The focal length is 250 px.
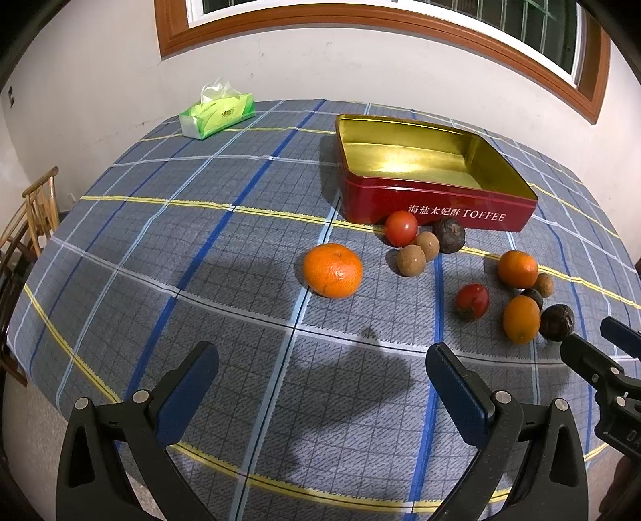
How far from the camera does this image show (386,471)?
11.0 cm

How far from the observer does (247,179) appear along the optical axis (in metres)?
0.28

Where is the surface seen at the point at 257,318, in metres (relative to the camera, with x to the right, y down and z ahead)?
(-0.047, 0.034, 0.173)

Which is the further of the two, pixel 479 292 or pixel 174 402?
pixel 479 292

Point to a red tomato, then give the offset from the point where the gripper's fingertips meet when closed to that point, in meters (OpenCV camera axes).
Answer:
(402, 228), offset (0.066, -0.070, 0.065)

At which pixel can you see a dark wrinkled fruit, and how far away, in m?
[449, 235], 0.195 m

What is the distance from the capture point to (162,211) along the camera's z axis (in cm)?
25.0

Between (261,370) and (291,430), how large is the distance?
4.5cm

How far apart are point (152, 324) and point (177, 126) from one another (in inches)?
21.12

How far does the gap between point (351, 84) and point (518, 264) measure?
0.65 meters

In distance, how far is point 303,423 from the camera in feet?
0.43

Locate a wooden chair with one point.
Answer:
[33, 223]

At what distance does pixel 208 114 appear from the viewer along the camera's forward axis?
34.4 centimetres

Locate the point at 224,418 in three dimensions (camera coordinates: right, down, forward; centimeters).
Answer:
(-6.4, 9.5, 13.0)

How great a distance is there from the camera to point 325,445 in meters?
0.12

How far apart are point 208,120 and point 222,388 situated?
0.43m

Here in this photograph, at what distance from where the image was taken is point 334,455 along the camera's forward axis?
118 millimetres

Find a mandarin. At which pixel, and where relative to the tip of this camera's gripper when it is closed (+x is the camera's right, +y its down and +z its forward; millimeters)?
[333, 271], offset (7, -35, 28)

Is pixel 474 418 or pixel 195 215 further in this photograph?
pixel 195 215

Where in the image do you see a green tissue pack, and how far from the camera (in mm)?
[216,114], 355 mm

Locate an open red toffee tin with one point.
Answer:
[437, 202]

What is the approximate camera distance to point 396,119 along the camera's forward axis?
0.29 m

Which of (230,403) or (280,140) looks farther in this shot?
(280,140)
